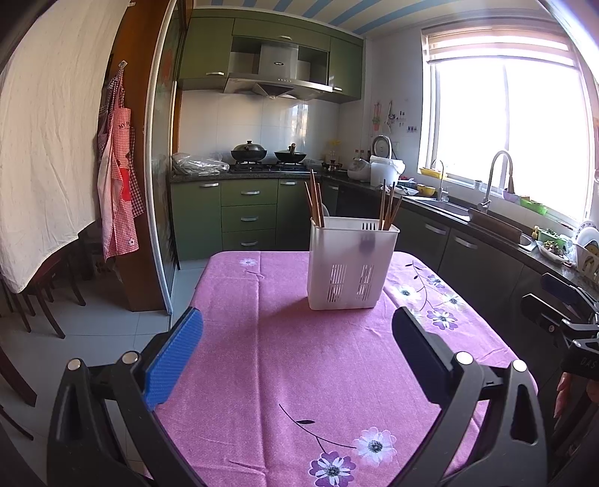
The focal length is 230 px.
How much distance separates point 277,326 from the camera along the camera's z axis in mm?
359

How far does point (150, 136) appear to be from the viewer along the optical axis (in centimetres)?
89.0

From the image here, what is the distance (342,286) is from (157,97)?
144.5 cm

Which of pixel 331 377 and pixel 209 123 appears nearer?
pixel 331 377

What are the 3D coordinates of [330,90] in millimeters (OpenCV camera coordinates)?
(299, -1393, 1719)

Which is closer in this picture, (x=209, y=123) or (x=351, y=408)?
(x=351, y=408)

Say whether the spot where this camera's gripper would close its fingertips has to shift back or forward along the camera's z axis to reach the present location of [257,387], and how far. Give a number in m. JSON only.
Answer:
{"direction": "forward", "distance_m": 0.118}

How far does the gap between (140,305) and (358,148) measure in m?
2.325

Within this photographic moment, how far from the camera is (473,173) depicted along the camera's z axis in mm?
1244

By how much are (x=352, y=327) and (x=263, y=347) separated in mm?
152

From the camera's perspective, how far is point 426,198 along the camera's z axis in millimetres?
1318

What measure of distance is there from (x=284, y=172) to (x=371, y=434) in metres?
1.855

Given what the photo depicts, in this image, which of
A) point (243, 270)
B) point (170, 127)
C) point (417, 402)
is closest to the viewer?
point (417, 402)

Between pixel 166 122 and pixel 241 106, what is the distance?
85.1 cm

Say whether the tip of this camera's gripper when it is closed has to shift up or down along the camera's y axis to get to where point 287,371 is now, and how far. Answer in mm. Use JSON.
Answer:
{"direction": "down", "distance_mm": 134}

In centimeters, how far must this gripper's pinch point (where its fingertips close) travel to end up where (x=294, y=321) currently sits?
26.0

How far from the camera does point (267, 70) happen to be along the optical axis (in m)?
1.605

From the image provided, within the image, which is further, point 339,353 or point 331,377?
point 339,353

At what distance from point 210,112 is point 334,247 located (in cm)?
216.4

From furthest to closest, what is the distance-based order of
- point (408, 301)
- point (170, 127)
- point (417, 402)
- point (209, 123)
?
point (209, 123) → point (170, 127) → point (408, 301) → point (417, 402)

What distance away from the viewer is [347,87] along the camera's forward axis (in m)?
1.846

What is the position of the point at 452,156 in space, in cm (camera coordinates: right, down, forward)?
(120.9, -69.6, 138.5)

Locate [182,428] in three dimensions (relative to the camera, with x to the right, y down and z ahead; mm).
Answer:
(-129, 205, 173)

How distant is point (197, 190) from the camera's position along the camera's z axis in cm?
162.0

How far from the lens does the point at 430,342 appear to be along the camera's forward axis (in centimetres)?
7.5

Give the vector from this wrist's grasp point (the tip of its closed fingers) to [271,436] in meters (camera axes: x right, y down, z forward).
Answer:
(-0.027, 0.172, 0.055)

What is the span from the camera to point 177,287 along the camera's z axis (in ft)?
5.203
